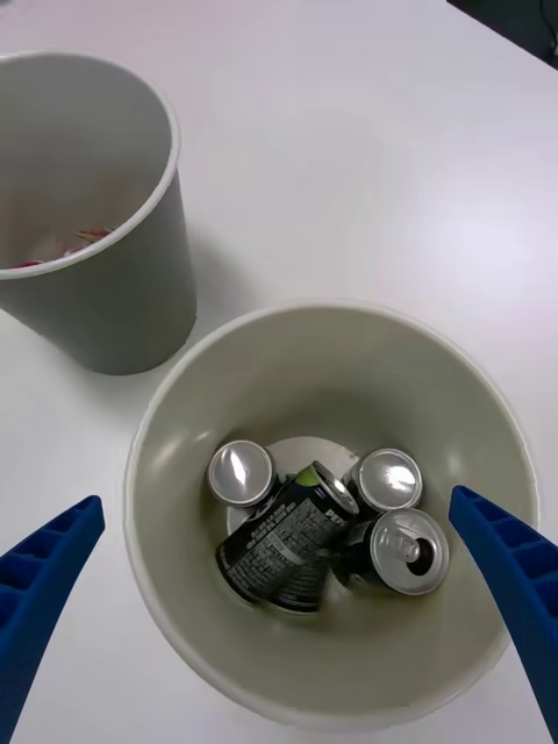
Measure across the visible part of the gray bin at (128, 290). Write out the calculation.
True span ≈ 27.4 cm
Opposite edges: (98, 59), (98, 372)
Apparent span = 372 - 59 = 313 px
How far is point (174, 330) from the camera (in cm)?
46.4
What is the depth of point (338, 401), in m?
0.372
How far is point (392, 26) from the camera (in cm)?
68.5
